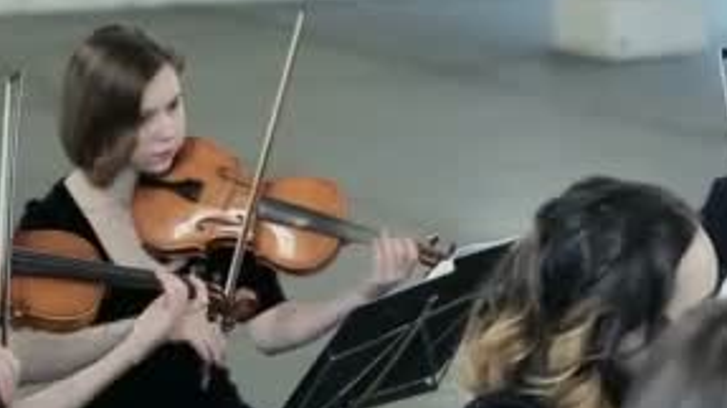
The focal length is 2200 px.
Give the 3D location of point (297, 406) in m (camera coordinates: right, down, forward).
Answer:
(-0.08, 0.24, 2.57)

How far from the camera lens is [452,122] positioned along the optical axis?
24.8 ft

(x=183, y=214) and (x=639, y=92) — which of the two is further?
(x=639, y=92)

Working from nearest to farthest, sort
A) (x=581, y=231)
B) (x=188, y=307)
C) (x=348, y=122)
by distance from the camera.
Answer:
1. (x=581, y=231)
2. (x=188, y=307)
3. (x=348, y=122)

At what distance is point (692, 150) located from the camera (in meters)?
7.04

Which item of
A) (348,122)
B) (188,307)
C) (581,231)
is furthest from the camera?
(348,122)

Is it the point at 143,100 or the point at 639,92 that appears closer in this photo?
the point at 143,100

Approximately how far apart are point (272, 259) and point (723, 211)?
0.71 meters

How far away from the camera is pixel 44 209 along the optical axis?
324 centimetres

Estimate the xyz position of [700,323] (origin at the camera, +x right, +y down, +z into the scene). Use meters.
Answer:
(0.25, 0.09, 1.60)

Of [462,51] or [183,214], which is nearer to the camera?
[183,214]

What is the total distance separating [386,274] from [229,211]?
0.92 ft

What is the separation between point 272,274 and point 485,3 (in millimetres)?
7102

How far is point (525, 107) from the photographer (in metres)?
7.83

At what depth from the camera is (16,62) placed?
8.58m

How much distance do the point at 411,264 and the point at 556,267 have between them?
3.17ft

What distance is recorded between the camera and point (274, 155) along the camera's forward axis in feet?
22.8

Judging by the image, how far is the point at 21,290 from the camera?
3124 mm

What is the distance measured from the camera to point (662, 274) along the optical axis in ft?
7.41

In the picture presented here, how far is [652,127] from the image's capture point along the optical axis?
7.44 metres

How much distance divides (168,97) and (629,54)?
588 centimetres

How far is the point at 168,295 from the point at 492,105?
4928 mm

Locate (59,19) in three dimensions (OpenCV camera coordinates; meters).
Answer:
(-1.33, -0.81, 9.75)
